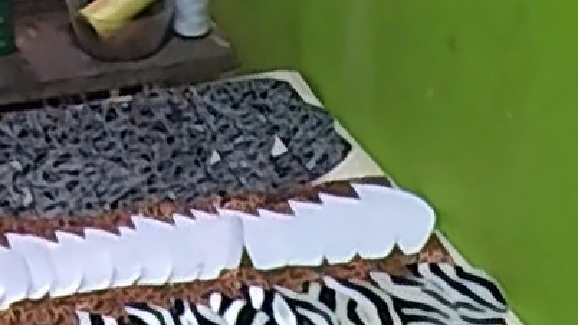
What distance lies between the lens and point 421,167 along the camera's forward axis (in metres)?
0.974

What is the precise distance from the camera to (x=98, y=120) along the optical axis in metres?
1.034

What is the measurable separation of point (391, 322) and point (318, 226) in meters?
0.127

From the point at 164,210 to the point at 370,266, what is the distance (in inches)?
7.54

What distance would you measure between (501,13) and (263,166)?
292 millimetres

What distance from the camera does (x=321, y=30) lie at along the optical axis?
1.182m

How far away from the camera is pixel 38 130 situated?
3.315 feet

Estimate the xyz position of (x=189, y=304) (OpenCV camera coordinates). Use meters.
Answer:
(-0.079, 0.112, 0.814)

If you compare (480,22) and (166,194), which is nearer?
(480,22)

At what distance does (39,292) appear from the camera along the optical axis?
82.5 cm

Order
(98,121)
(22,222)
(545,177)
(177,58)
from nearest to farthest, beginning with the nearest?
1. (545,177)
2. (22,222)
3. (98,121)
4. (177,58)

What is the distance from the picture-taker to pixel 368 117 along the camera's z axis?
109.4 centimetres

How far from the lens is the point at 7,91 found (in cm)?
116.8

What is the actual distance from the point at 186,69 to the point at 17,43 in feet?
0.657

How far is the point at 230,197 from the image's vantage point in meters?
0.953

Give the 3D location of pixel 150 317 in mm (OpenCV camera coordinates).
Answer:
(-108, 121, 800)

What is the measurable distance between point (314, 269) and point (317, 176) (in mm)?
156

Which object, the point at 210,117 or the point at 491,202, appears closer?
the point at 491,202

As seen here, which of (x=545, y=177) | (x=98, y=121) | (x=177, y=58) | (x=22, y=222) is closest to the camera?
(x=545, y=177)

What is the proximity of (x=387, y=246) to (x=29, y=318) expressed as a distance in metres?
0.310

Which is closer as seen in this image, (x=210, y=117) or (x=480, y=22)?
(x=480, y=22)

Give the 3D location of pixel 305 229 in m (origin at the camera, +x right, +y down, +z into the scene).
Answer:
(0.014, 0.059, 0.907)

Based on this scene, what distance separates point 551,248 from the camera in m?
0.822
